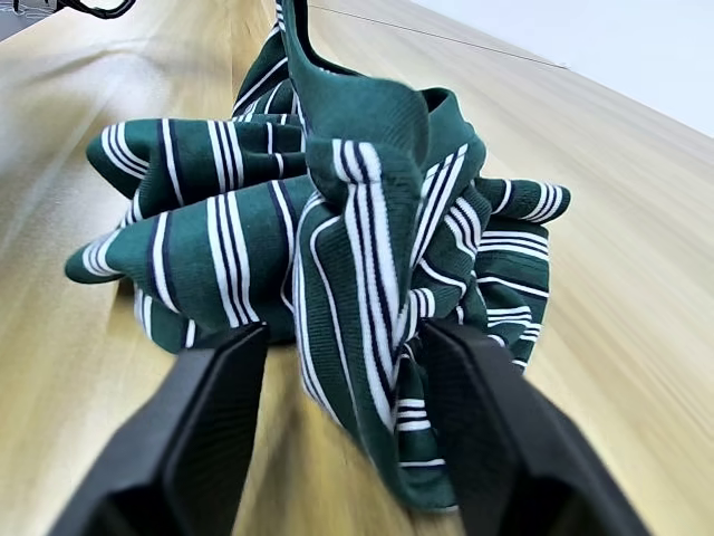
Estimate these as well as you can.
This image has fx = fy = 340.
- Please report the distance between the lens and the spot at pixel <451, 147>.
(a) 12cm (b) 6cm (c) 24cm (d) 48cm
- a
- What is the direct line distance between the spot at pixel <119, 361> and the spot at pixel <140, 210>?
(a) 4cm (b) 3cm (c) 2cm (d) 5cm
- d
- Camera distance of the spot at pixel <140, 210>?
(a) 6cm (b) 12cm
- b
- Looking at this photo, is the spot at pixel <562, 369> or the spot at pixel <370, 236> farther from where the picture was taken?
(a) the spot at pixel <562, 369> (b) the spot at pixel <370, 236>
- a
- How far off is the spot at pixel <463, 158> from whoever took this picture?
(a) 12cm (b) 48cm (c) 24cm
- a
